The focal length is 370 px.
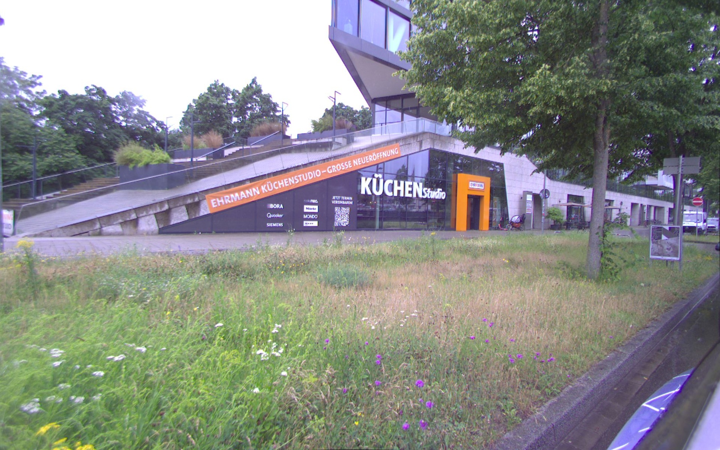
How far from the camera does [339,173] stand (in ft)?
66.4

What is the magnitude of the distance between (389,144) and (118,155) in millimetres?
14556

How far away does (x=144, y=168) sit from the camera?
18196mm

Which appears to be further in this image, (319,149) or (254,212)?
(319,149)

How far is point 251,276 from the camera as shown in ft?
20.5

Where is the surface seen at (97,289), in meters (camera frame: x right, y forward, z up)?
(-3.21, 4.63, -0.83)

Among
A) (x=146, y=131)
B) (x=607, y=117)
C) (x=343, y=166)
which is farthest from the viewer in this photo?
(x=146, y=131)

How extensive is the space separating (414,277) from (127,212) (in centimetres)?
1255

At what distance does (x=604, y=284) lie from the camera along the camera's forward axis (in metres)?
6.71

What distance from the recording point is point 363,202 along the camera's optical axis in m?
79.9

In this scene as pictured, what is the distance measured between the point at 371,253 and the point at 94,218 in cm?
1107

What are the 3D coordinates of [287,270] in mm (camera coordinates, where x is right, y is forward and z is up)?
(-1318, 7259, -930)

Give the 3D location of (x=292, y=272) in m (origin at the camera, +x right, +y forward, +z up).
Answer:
(-1.10, 6.54, -0.88)

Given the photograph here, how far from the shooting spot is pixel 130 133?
133ft

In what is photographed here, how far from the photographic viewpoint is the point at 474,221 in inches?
1157

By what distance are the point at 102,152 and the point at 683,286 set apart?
1678 inches

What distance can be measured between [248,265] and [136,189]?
421 inches

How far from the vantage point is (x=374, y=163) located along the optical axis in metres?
21.7

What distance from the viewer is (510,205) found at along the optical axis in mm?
32127

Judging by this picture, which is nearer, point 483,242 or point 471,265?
point 471,265

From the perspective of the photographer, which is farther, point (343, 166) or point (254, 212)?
point (343, 166)

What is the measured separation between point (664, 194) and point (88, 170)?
95990 mm

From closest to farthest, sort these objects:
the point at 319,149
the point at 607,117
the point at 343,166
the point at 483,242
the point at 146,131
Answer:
the point at 607,117
the point at 483,242
the point at 343,166
the point at 319,149
the point at 146,131
